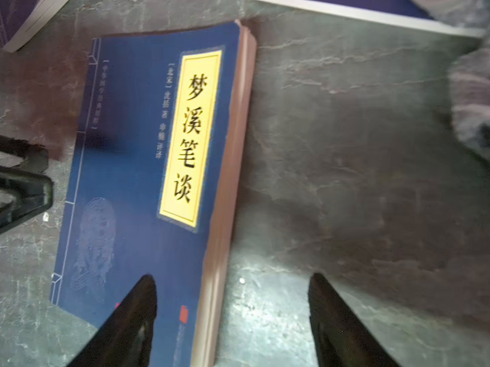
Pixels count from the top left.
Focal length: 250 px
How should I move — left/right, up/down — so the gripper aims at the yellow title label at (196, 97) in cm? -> Left by 2.2 centimetres, then up by 4.6 centimetres.
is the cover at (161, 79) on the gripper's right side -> No.
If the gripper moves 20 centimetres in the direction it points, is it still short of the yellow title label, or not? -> No.
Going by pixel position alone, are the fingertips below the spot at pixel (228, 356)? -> No.
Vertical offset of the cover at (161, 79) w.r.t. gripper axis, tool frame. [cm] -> Up by 5.2 centimetres.
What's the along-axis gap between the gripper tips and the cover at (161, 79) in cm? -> About 10.7 centimetres.
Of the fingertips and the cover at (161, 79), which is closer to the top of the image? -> The cover at (161, 79).
